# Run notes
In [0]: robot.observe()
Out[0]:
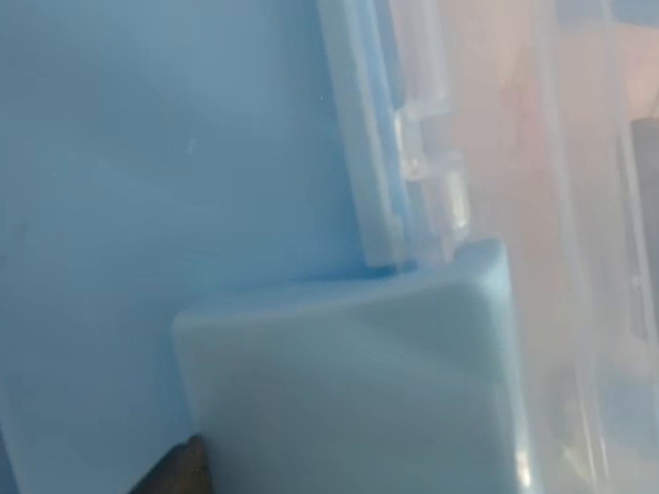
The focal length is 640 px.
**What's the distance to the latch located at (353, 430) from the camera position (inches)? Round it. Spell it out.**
four inches

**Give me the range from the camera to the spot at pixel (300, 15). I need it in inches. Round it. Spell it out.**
four inches

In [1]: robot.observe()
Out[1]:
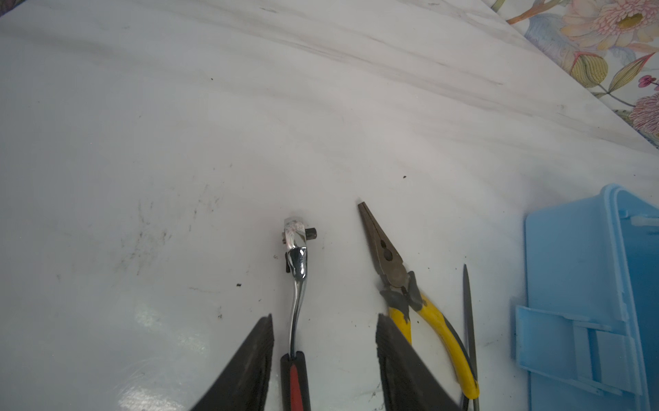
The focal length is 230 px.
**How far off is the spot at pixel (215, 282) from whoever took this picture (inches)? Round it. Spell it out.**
six inches

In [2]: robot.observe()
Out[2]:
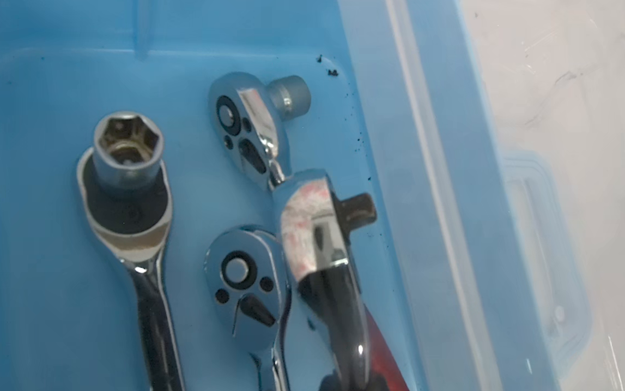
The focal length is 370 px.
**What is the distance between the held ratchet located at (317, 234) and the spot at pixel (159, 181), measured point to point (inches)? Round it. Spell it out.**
three inches

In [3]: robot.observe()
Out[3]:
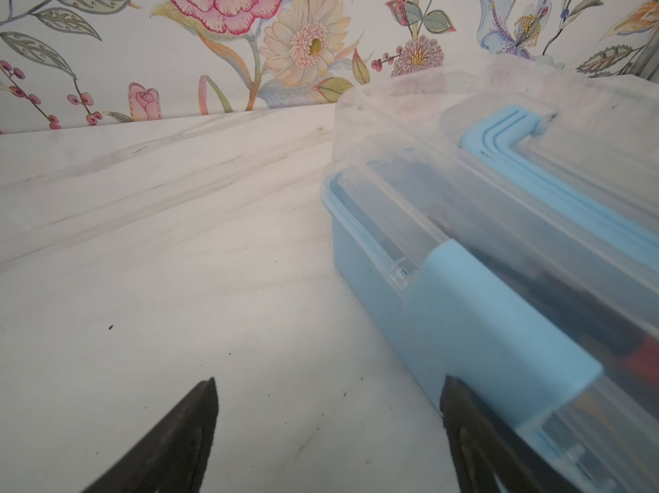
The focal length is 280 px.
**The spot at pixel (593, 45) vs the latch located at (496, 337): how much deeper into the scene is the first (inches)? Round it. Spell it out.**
sixteen inches

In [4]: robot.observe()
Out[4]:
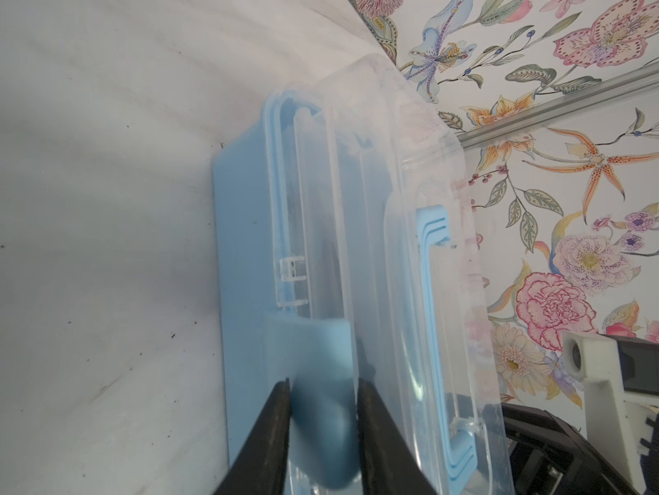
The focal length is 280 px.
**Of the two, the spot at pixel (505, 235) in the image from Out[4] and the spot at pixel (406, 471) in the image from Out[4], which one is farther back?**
the spot at pixel (505, 235) in the image from Out[4]

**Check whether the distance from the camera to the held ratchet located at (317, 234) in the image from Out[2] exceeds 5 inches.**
no

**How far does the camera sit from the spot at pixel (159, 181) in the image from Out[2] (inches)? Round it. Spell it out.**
five inches

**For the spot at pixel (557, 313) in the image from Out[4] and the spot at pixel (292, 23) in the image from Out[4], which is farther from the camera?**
the spot at pixel (557, 313) in the image from Out[4]

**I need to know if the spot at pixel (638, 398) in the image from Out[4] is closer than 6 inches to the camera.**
no

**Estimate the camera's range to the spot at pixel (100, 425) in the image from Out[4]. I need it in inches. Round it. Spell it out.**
five inches

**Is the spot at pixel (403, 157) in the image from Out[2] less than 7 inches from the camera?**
yes

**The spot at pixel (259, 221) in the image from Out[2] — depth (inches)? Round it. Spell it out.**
six inches

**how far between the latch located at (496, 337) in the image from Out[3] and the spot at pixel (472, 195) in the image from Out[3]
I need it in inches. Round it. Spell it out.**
two inches

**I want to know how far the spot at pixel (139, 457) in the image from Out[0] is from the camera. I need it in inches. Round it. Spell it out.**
five inches

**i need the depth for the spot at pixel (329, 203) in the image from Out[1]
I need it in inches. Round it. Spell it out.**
eight inches

